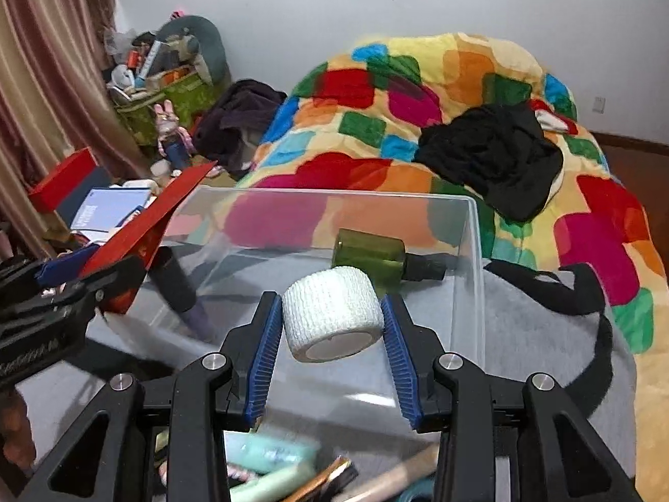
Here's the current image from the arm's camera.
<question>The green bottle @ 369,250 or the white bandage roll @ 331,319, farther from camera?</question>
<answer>the green bottle</answer>
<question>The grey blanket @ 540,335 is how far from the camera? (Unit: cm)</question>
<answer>18.5 cm</answer>
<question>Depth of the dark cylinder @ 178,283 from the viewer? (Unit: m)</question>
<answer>0.194 m</answer>
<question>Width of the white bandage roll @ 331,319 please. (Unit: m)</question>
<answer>0.035 m</answer>
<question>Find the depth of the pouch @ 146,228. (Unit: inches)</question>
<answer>6.9 in</answer>
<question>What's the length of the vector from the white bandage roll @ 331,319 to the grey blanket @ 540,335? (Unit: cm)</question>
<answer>18.5 cm</answer>
